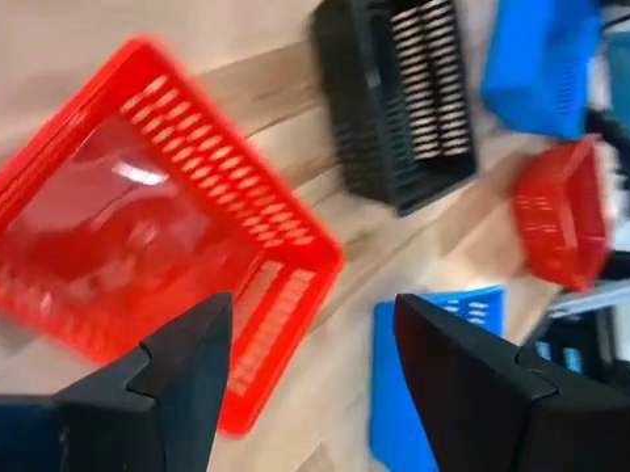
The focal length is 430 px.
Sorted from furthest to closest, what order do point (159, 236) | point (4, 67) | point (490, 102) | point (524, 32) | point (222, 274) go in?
point (490, 102), point (524, 32), point (222, 274), point (159, 236), point (4, 67)

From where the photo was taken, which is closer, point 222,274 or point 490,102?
point 222,274

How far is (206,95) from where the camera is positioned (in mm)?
248

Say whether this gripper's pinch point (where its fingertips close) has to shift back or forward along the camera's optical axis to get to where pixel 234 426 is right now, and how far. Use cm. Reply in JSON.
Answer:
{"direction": "forward", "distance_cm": 9.8}

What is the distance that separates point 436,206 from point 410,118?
9.0 cm

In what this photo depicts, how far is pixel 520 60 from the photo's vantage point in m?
0.417

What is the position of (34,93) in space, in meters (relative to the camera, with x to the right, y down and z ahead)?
(-0.132, -0.067, 0.190)

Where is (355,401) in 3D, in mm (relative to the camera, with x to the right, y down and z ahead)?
(32, 138, 354)

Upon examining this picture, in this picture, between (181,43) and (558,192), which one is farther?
(558,192)

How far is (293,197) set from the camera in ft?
0.723

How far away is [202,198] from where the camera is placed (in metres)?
0.249

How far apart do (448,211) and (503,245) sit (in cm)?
12.3

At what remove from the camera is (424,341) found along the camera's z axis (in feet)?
0.294

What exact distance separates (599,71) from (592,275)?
262mm

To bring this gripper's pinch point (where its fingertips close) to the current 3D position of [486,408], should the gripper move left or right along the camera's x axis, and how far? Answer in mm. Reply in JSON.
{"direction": "right", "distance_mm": 26}

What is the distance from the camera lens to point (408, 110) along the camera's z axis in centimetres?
36.6

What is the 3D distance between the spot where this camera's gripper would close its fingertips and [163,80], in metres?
0.133

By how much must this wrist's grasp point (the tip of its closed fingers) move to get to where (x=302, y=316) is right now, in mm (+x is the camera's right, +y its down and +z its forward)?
(-9, 25, 127)

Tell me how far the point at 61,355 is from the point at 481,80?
44.6cm

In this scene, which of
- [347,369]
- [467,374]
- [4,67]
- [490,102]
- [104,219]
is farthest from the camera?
[490,102]

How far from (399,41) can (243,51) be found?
0.485ft

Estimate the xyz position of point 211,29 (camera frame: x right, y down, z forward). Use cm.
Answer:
(-6.1, -12.2, 24.8)

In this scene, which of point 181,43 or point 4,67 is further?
point 181,43

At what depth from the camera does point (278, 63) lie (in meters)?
0.281

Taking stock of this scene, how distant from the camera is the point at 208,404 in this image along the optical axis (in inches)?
3.13

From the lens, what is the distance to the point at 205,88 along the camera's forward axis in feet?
0.812

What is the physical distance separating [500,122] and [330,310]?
0.307 metres
